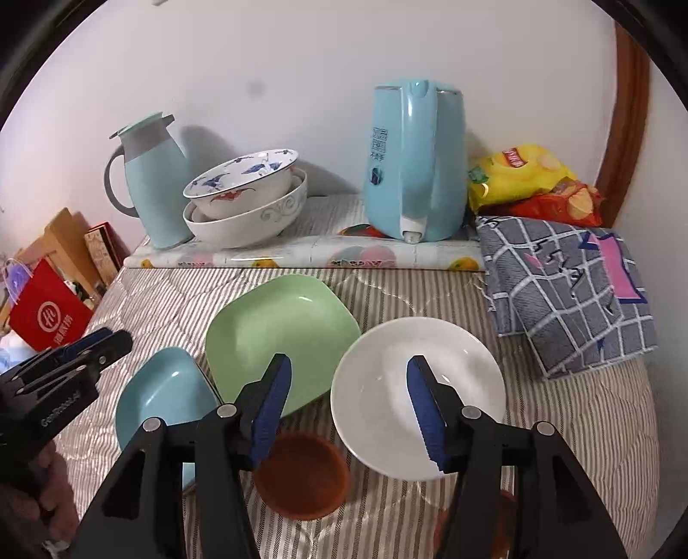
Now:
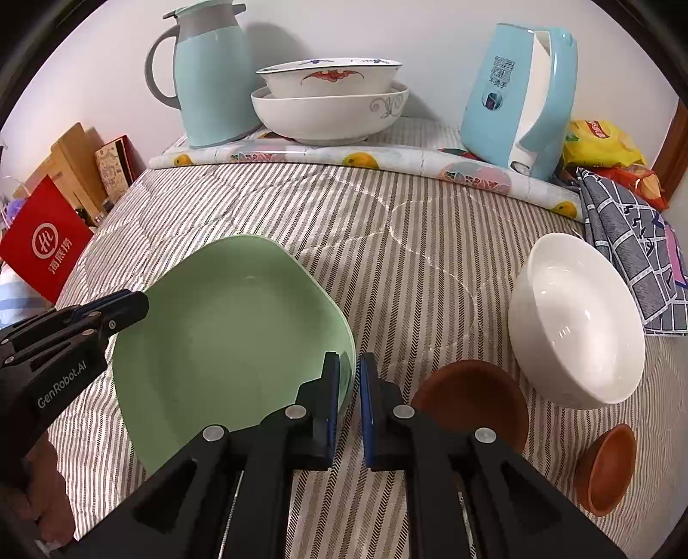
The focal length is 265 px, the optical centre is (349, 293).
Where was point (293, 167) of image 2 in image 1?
[220, 271]
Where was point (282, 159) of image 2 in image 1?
[212, 265]
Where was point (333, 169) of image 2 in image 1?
[248, 271]
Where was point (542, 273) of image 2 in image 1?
[383, 357]
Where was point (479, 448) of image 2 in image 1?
on the gripper
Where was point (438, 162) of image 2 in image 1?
[327, 252]
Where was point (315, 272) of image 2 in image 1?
[225, 365]
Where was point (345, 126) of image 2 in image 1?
[249, 236]
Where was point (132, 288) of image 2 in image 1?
[119, 372]
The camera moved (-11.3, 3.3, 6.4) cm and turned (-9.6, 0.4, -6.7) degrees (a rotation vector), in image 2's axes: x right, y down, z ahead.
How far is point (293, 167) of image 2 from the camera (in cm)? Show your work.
In image 1: (220, 271)
Lens distortion: too large to triangulate
Depth by eye ≈ 26.9 cm
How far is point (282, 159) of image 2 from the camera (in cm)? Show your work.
In image 1: (212, 265)
Lens distortion: too large to triangulate
Depth by eye ≈ 26.4 cm
